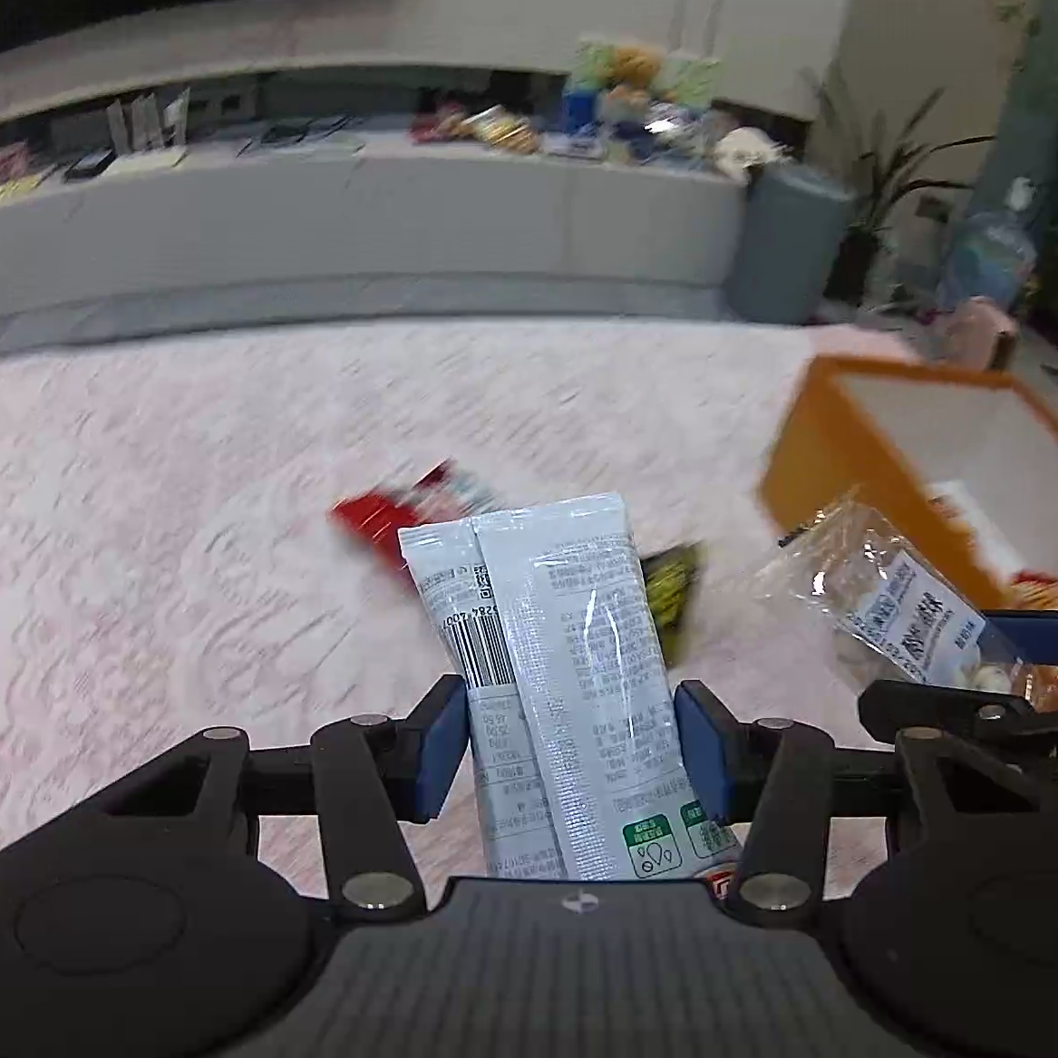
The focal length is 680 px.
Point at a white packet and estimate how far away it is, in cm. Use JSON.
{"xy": [563, 563], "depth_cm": 15.6}
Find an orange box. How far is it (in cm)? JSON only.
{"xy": [991, 449], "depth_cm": 46.4}
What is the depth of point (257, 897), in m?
0.06
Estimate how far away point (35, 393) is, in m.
0.43
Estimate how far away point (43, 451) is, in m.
0.39
